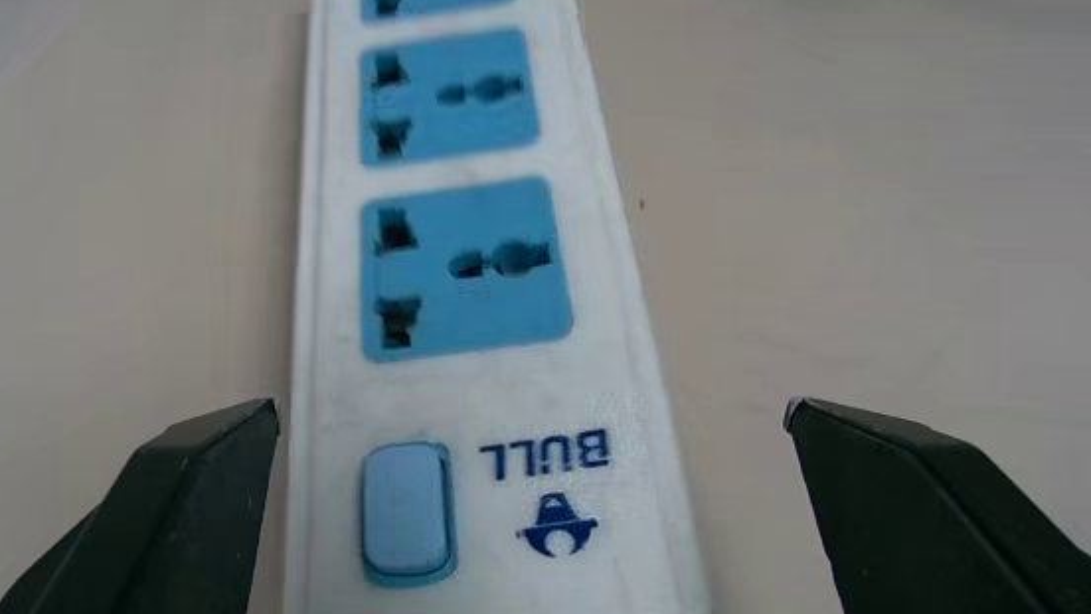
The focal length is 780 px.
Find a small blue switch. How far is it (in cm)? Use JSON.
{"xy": [410, 512], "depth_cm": 11.3}
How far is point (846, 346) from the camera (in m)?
0.151
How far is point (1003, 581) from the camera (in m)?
0.065
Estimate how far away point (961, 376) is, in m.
0.145
